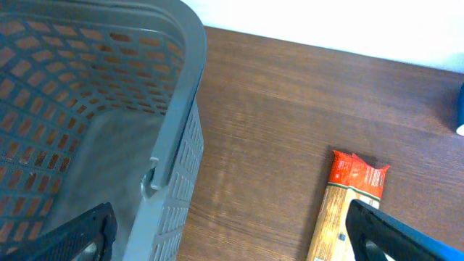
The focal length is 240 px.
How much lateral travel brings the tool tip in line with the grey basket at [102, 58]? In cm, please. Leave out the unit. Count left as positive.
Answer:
+17.7
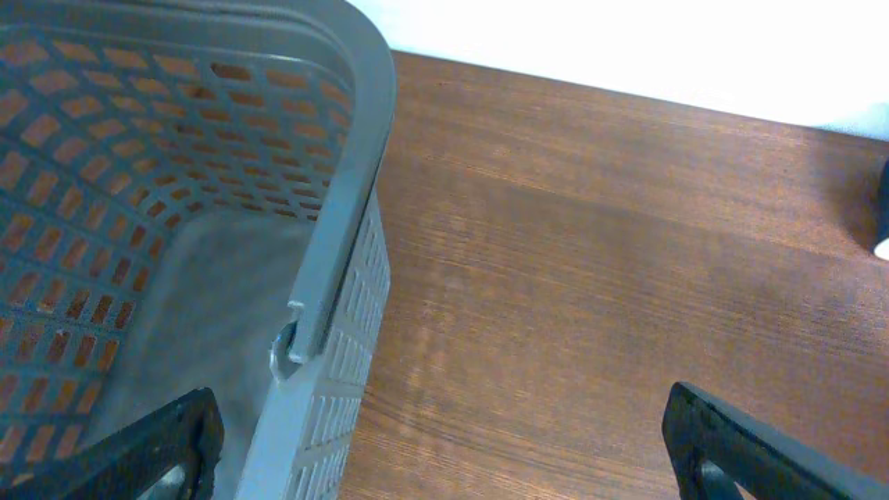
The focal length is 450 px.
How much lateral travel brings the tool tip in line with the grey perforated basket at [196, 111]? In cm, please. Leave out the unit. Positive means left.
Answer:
+17.7
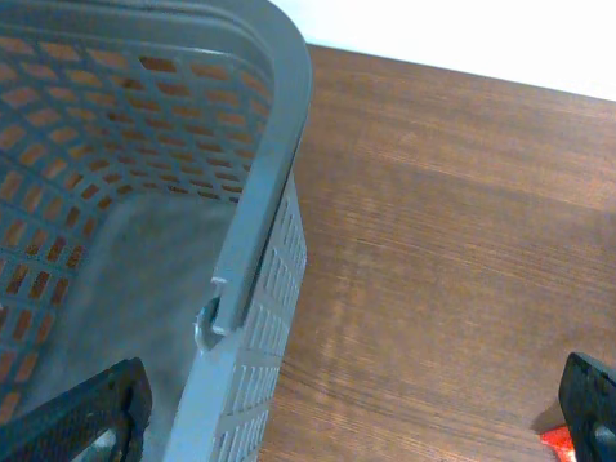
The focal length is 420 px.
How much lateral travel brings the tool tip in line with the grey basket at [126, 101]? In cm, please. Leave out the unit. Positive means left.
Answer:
+17.7
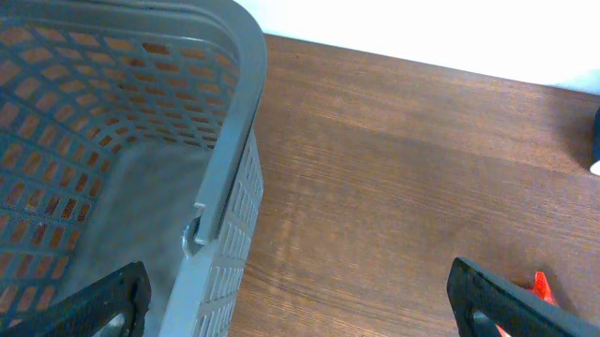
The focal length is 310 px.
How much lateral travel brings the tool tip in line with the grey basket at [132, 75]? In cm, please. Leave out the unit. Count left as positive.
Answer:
+17.7
